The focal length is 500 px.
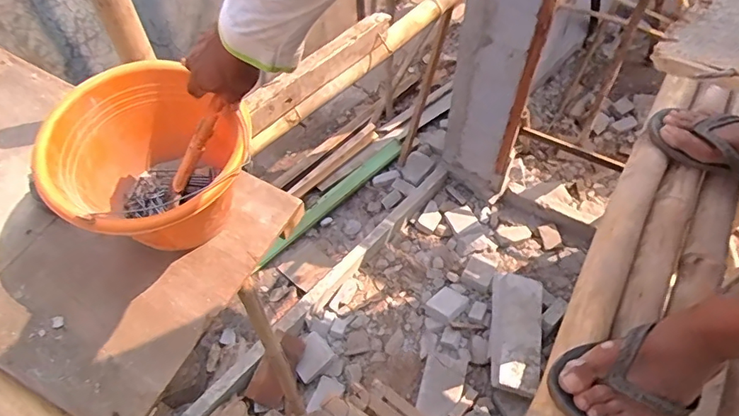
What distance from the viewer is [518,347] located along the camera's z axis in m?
2.648

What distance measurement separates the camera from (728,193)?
781mm

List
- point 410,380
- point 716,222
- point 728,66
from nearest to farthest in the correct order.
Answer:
point 728,66, point 716,222, point 410,380

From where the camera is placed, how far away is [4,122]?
2.791 feet

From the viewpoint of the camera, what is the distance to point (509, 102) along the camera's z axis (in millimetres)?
2827

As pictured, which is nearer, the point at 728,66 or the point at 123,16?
the point at 728,66

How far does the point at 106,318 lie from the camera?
2.264 feet

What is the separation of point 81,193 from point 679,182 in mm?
880

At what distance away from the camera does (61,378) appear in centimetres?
64.6

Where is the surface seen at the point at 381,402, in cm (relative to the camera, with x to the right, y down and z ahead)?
(5.3, 89.1, 228.2)

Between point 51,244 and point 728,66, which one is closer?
point 728,66

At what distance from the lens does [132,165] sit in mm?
767

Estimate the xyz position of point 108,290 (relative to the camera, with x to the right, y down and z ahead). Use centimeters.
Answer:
(-36.8, 11.6, 70.4)

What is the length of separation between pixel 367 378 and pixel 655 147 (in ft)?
7.568

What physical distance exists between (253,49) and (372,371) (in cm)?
260.8

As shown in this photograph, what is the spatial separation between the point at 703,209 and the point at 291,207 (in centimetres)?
63.7

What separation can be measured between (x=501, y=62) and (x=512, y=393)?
170.8 cm

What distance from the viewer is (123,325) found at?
681 mm

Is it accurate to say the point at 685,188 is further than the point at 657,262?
Yes

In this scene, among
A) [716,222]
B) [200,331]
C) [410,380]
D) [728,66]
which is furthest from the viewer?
[410,380]

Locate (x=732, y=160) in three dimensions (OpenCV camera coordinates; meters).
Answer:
(0.572, -0.074, 0.788)

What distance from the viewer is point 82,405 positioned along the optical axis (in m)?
0.629

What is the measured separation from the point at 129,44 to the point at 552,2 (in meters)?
2.110
